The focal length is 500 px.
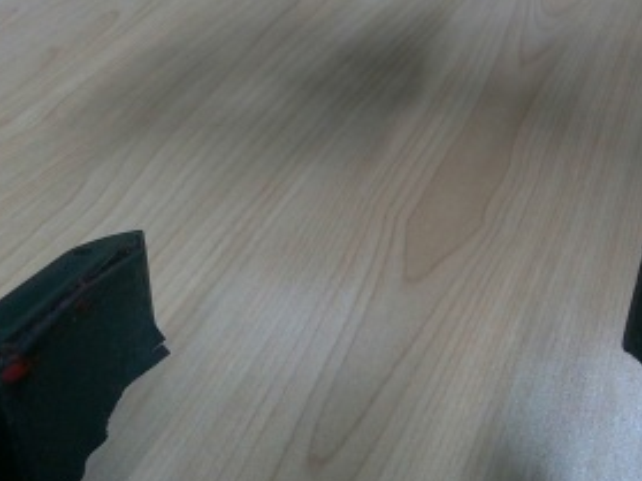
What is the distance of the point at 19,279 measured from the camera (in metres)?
0.167

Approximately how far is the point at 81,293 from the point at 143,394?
0.077m

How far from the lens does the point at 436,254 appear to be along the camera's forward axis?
0.157 meters

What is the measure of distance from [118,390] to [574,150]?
17.1 centimetres

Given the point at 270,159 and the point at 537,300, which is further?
the point at 270,159

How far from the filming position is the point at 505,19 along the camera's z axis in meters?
0.243

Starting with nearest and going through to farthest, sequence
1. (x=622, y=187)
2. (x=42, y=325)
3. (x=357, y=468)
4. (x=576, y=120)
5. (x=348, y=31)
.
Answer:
1. (x=42, y=325)
2. (x=357, y=468)
3. (x=622, y=187)
4. (x=576, y=120)
5. (x=348, y=31)

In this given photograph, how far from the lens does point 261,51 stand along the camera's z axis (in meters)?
0.245

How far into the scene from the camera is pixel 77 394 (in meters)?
0.069

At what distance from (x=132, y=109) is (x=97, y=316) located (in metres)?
0.173

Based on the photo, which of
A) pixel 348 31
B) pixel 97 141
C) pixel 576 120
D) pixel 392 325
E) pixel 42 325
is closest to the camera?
pixel 42 325

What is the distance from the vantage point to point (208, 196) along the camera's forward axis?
18.4 cm

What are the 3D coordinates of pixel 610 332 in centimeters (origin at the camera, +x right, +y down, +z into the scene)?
(8.0, 2.5, 13.4)

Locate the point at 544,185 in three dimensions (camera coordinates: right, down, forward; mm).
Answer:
(78, -19, 171)

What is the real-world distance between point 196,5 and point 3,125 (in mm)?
122

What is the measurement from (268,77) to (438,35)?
85mm

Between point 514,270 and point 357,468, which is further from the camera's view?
point 514,270

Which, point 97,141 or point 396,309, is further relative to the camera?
point 97,141

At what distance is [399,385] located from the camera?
0.131m

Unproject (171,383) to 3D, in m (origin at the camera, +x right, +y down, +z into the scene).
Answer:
(-0.041, 0.039, 0.138)

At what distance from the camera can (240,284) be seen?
15.7cm

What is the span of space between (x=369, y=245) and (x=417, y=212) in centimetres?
2.2

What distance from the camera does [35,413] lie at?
0.062 metres
